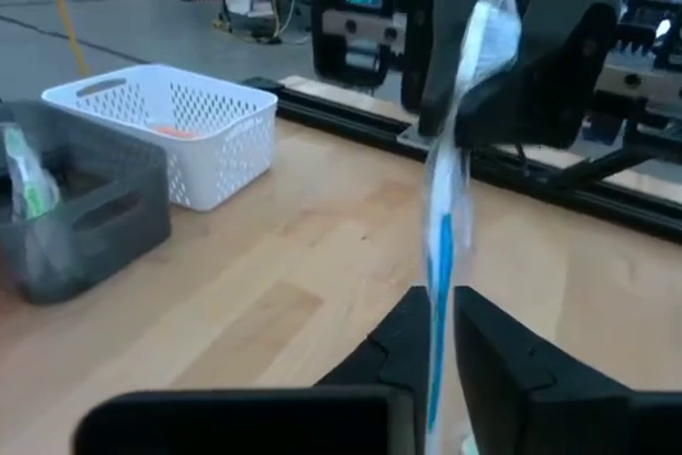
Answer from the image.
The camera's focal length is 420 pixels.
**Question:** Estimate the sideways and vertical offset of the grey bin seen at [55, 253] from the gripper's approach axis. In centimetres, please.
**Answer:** 25.5 cm to the left / 6.1 cm down

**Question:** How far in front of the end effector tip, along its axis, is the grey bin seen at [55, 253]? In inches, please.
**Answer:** 6.7 in

